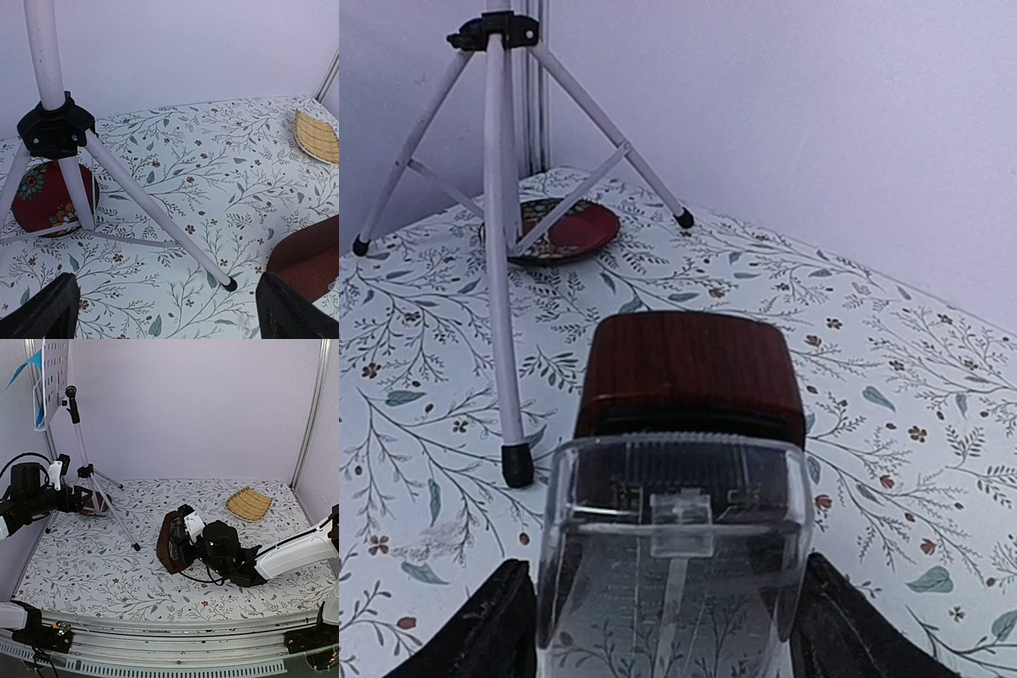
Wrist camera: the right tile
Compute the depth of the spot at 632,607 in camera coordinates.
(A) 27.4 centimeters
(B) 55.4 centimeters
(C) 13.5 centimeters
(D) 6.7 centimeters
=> (D) 6.7 centimeters
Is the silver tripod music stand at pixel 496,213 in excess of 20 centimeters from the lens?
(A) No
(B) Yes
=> (B) Yes
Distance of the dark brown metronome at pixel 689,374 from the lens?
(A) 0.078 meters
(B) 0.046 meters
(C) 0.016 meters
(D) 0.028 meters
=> (A) 0.078 meters
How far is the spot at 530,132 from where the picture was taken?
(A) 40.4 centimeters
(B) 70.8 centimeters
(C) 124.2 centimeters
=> (B) 70.8 centimeters
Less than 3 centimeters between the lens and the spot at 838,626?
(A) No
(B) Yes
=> (A) No
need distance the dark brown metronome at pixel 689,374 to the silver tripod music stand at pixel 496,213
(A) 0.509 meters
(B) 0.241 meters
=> (B) 0.241 meters
